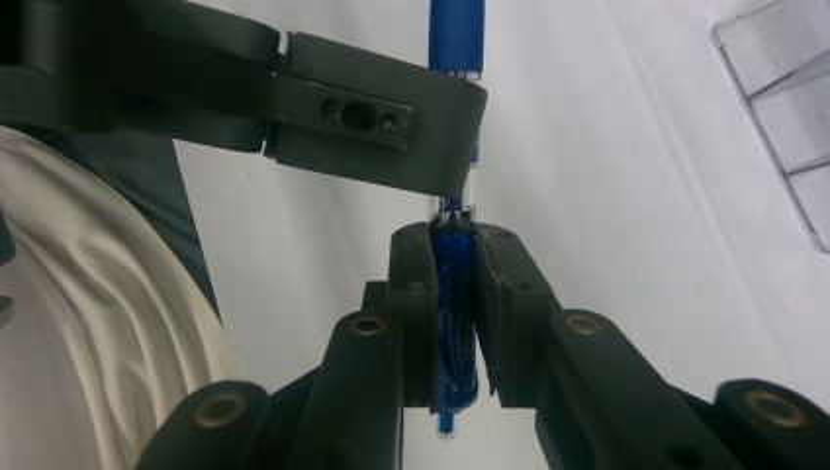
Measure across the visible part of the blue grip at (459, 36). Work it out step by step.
Physical span ≈ 1.2 cm
Endpoints: (429, 36), (482, 36)
Span in the image = 482 - 429 = 53 px
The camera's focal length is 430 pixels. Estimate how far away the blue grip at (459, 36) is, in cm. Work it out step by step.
Depth = focal length · physical span / span in the image = 430 · 1.2 / 53 = 9.7 cm
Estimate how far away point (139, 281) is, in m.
0.233
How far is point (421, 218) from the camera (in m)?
0.225
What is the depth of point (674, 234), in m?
0.209
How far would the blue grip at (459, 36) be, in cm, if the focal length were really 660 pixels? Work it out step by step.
Depth = focal length · physical span / span in the image = 660 · 1.2 / 53 = 14.9 cm
